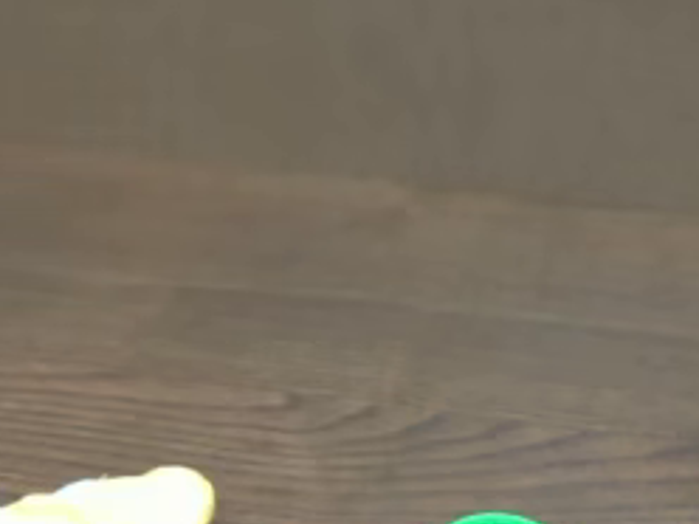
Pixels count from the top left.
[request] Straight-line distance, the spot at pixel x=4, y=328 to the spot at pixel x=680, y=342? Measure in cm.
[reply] approx. 33.6 cm
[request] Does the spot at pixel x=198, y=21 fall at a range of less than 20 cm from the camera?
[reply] no
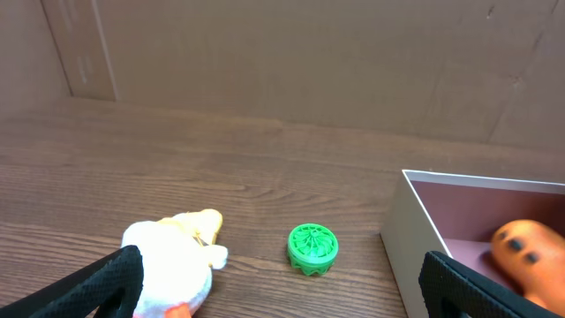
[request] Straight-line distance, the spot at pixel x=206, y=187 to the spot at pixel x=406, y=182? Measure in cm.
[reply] approx. 25.6 cm
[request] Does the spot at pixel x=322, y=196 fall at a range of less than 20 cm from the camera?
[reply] no
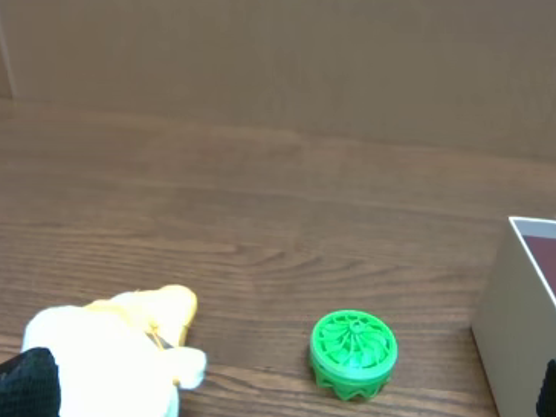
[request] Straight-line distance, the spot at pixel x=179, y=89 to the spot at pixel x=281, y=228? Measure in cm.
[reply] approx. 26.9 cm
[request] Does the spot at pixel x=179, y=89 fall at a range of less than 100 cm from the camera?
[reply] yes
